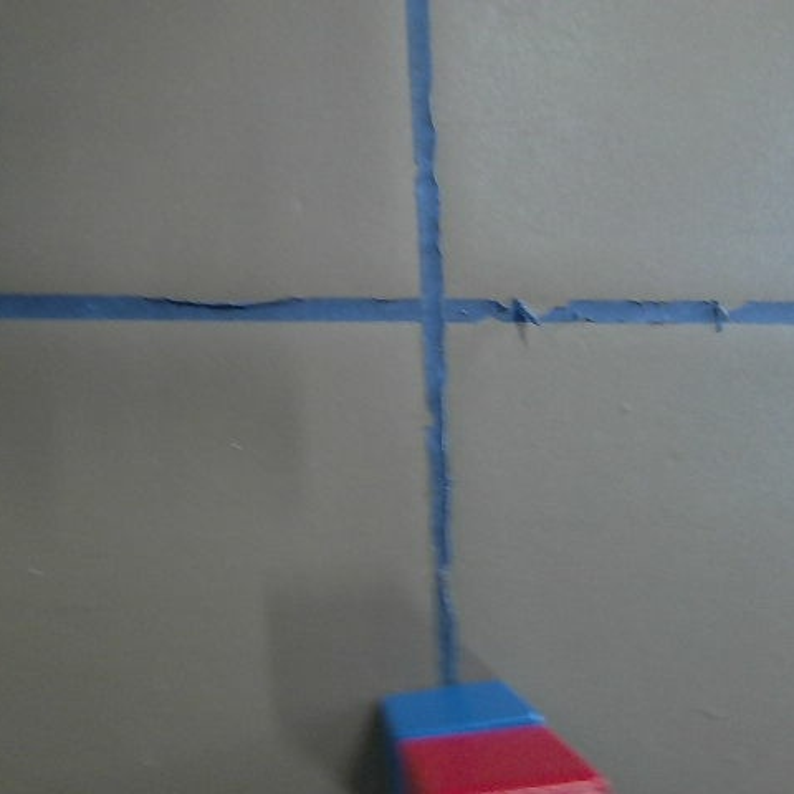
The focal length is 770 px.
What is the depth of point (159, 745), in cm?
28.8
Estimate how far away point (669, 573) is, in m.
0.318
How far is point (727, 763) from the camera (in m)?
0.312
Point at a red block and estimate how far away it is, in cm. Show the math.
Position in the image: (511, 760)
Edge pixels: (401, 760), (583, 760)
Size in the image = 583 - 401 = 182 px
Real size ≈ 5.5 cm
Distance from the camera = focal length · real size / size in the image = 770 · 5.5 / 182 = 23.3 cm
